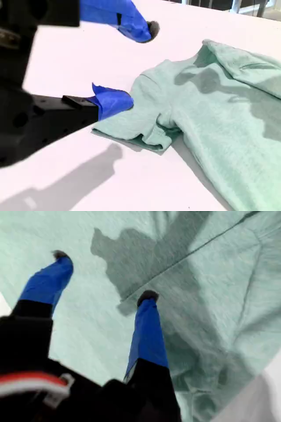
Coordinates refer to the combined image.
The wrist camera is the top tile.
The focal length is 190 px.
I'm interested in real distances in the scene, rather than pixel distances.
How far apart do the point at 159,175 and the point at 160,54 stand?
23.1cm

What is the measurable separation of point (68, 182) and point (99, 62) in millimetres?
209

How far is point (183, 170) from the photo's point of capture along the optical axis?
0.13 m

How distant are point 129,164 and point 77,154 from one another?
0.134 feet

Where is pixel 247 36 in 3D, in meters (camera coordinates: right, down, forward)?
(0.192, -0.141, 0.381)

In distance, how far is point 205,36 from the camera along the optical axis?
0.39 metres

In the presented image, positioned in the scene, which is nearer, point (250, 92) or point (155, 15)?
point (250, 92)

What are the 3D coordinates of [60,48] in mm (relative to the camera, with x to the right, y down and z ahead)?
(-161, -105, 344)

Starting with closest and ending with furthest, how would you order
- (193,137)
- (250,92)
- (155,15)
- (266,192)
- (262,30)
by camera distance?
(266,192)
(193,137)
(250,92)
(262,30)
(155,15)

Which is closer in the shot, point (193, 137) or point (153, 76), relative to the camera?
point (193, 137)

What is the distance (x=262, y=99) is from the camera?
18.4cm

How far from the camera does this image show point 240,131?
0.487 ft

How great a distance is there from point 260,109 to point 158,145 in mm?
101

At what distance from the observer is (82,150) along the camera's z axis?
14.3 centimetres

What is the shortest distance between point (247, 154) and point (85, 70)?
0.22 m

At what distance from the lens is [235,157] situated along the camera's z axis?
0.13 meters

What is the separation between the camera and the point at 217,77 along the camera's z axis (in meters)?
0.22

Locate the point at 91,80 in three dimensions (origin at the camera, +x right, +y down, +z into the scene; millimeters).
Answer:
(-74, -29, 239)

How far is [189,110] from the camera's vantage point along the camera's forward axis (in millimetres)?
172

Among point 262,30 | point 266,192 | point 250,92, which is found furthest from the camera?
point 262,30

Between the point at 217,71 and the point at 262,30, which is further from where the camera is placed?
the point at 262,30

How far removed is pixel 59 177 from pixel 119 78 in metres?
0.15

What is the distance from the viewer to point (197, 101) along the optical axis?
0.598ft
